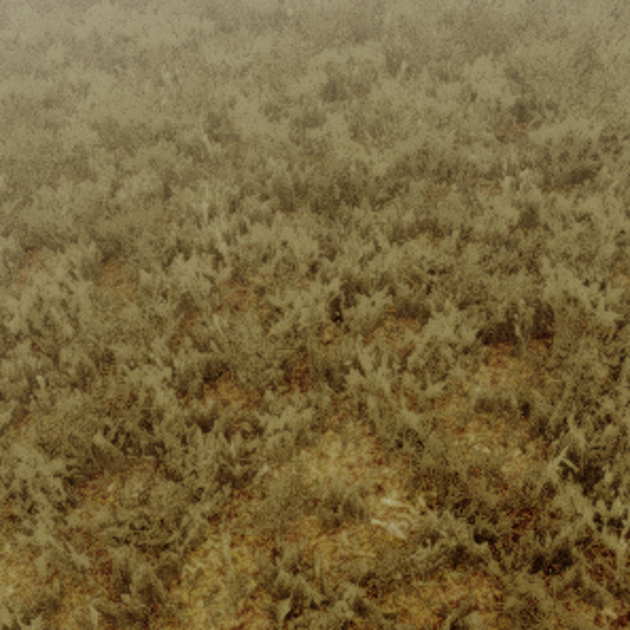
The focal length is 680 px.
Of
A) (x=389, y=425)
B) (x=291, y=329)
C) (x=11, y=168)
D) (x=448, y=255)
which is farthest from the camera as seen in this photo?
(x=11, y=168)

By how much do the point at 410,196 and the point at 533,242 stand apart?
1055mm

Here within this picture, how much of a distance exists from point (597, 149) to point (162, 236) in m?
3.89

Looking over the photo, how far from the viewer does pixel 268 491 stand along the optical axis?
3561 millimetres

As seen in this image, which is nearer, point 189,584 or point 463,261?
point 189,584

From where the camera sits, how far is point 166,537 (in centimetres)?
349

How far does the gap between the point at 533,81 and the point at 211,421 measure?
17.0ft

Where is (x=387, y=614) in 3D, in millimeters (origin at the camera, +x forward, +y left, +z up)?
(3379, -357, -1522)

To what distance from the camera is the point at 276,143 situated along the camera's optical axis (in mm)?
6359

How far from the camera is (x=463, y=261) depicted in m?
4.77

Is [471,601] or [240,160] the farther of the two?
[240,160]

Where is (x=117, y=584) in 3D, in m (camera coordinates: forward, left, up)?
(3.36, 1.02, -1.39)

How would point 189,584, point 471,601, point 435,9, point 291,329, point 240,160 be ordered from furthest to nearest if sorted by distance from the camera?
point 435,9
point 240,160
point 291,329
point 189,584
point 471,601

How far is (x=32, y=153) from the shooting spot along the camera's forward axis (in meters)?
6.11

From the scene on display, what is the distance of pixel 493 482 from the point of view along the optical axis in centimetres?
368

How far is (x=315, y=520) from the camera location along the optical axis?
379cm

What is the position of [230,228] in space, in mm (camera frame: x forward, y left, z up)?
(5540, 707, 691)

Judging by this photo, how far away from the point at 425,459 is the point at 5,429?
2.51 meters

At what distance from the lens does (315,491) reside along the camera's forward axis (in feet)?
11.7

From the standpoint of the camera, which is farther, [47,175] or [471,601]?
[47,175]

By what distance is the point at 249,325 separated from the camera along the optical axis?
14.9 feet

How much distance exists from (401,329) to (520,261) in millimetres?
1032

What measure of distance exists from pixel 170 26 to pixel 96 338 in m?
5.59
